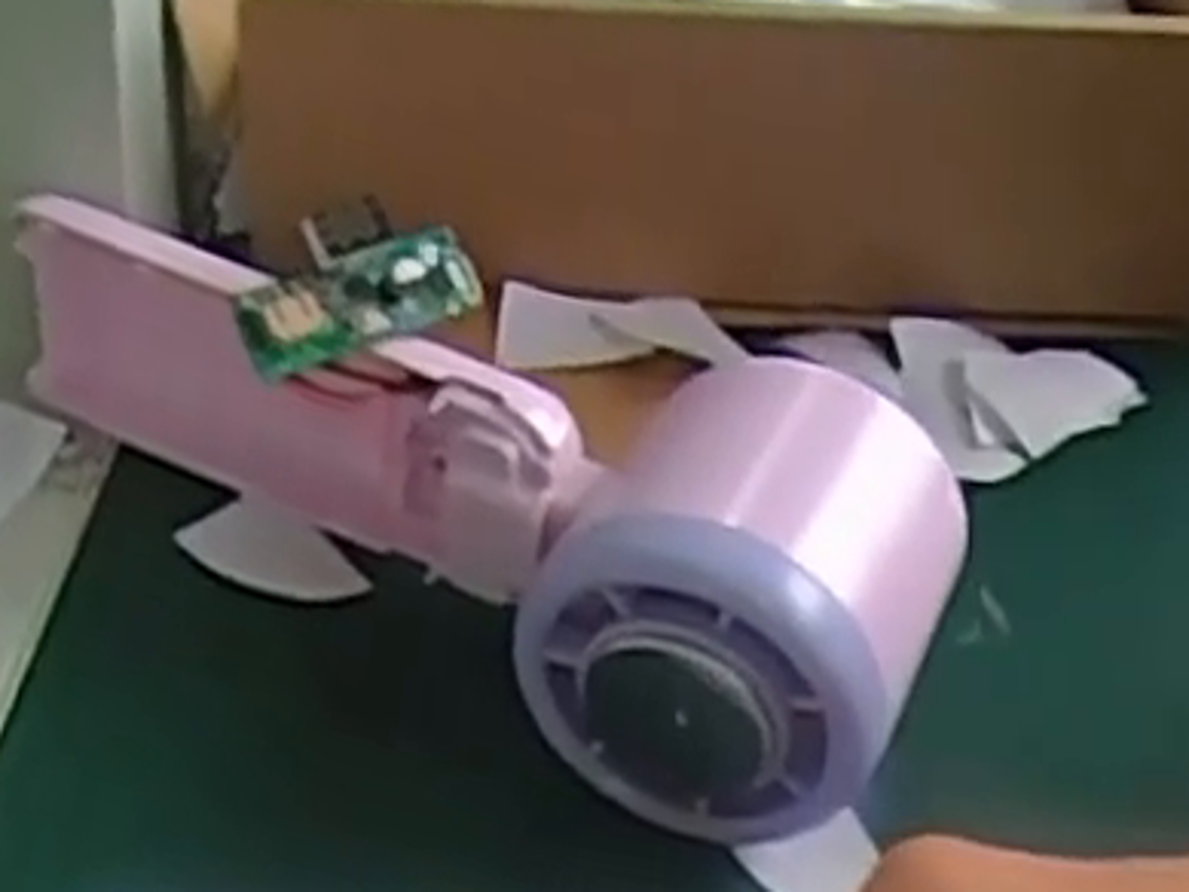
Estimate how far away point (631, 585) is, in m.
0.308
